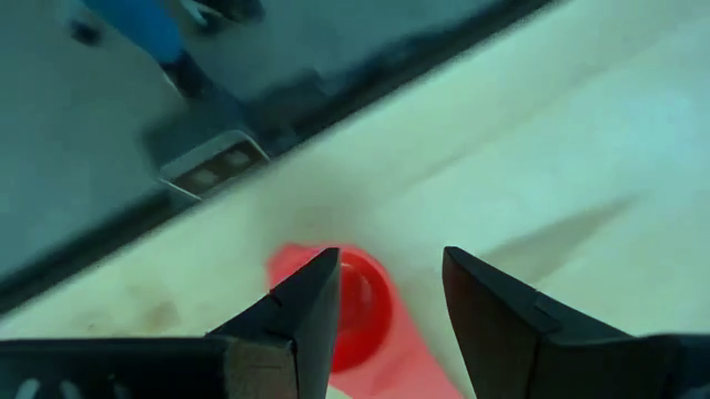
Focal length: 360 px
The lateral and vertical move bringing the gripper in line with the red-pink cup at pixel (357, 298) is 0.013 metres left and 0.054 metres down.
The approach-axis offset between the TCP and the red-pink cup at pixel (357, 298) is 0.056 metres.
